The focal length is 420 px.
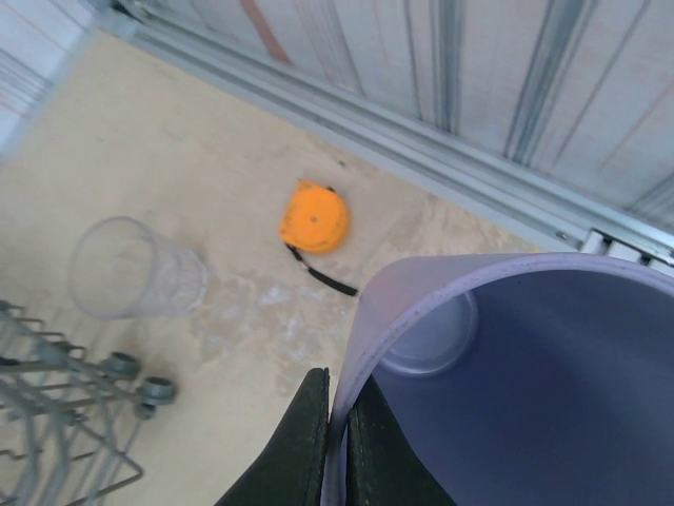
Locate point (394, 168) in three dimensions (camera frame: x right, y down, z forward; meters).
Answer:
(0.056, -0.077, 0.389)

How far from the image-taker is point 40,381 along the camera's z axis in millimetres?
427

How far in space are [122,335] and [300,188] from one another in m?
0.235

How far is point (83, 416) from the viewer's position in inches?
14.68

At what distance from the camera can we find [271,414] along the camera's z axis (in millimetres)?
360

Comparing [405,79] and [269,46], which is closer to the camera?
[405,79]

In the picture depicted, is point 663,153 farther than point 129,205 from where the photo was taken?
No

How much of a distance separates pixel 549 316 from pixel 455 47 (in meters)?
0.237

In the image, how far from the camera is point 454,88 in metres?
0.350

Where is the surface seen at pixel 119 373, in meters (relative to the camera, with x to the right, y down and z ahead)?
(-0.195, 0.112, 0.374)

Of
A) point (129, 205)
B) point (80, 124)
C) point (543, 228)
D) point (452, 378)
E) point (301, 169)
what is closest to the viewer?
point (452, 378)

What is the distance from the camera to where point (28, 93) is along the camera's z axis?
0.540 metres

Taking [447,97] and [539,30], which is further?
[447,97]

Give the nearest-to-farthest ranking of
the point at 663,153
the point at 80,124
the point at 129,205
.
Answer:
the point at 663,153 < the point at 129,205 < the point at 80,124

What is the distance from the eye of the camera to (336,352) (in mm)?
358

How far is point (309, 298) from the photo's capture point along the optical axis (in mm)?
374

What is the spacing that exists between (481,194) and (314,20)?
219mm

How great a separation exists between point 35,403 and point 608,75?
1.318 ft

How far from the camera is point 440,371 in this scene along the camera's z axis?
0.630ft

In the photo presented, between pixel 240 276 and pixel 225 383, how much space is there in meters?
0.098

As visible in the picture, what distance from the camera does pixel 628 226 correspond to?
34.9 cm

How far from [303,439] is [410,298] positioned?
3.4 centimetres

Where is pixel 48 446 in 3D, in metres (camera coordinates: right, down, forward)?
(-0.283, 0.194, 0.407)
